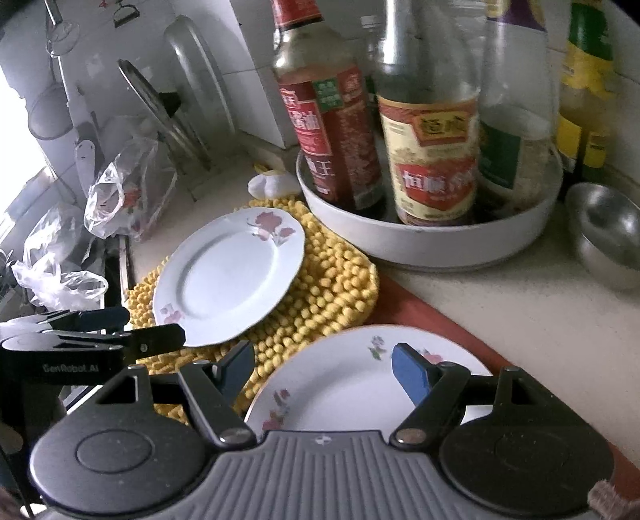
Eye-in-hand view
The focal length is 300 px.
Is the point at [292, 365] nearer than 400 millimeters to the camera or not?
yes
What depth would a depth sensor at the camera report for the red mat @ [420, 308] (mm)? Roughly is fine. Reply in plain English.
Roughly 220 millimeters.
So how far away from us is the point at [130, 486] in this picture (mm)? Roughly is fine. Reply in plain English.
About 33 millimeters.
